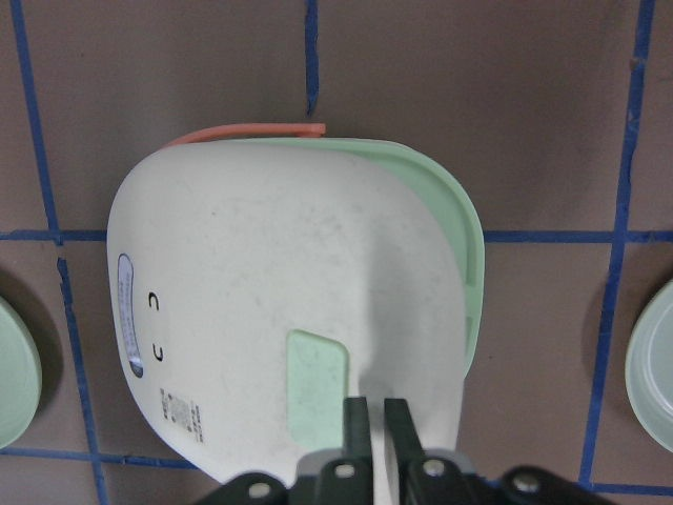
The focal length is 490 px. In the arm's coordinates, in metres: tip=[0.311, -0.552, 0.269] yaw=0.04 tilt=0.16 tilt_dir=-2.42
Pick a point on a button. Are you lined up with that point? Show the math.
Button: pixel (317, 384)
Where the gripper would land: (378, 400)
Offset right in the picture ≈ -0.025 m
Offset up in the picture ≈ 0.000 m
Picture right, in the arm's axes = (cos(yaw), sin(yaw)) = (cos(0.04), sin(0.04)) = (0.999, 0.040)
Picture up, in the arm's axes = (-sin(yaw), cos(yaw)) = (-0.040, 0.999)
Move = offset right × picture right + offset up × picture up = -0.025 × (0.999, 0.040) + 0.000 × (-0.040, 0.999) = (-0.025, -0.001) m
New position = tip + move = (0.311, -0.552) + (-0.025, -0.001) = (0.286, -0.553) m
Length of the move = √((-0.025)² + (-0.001)²) = 0.025 m
Lined up (within 0.02 m)? 0.025 ≥ 0.02, so no
